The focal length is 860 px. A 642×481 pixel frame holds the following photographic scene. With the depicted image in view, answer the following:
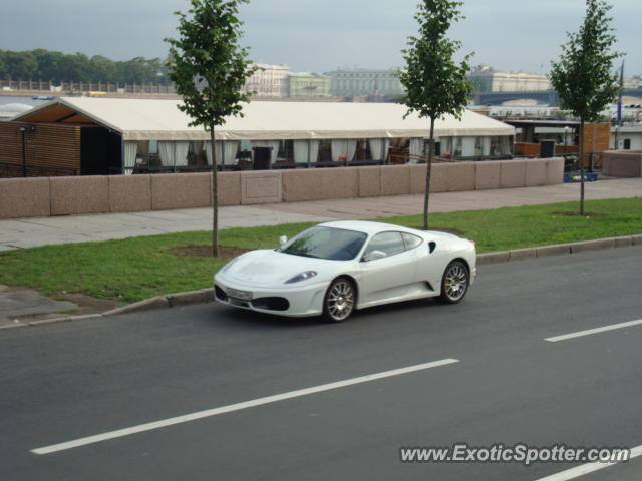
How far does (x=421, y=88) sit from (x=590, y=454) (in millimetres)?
14205

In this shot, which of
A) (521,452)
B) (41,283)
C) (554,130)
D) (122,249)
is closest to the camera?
(521,452)

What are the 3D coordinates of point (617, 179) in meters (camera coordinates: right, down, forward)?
(12.94, -2.65, 37.56)

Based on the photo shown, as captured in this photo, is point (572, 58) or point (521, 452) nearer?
point (521, 452)

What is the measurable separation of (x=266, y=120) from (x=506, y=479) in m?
28.1

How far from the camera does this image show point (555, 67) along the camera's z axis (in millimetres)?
23344

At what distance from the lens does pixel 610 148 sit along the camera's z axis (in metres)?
50.2

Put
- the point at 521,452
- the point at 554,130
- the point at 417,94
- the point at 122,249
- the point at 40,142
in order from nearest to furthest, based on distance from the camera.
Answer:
the point at 521,452, the point at 122,249, the point at 417,94, the point at 40,142, the point at 554,130

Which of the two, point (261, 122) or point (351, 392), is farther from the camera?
point (261, 122)

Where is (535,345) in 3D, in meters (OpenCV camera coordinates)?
(2.53, 1.24, 10.17)

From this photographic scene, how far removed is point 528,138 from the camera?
4903cm

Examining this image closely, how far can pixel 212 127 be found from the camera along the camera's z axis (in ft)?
52.2

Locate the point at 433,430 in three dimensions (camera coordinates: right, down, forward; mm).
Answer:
(925, 1558, 7055)

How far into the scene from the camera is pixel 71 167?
97.6 feet

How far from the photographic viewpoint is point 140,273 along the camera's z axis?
13820 millimetres

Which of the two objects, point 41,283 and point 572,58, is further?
point 572,58

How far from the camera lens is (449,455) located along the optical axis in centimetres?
651

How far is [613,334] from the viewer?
10758 millimetres

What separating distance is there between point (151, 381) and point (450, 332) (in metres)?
4.16

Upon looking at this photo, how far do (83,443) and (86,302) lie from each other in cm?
558

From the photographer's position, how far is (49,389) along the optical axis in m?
8.09

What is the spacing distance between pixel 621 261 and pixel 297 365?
405 inches

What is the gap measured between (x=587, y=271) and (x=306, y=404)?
31.6 feet
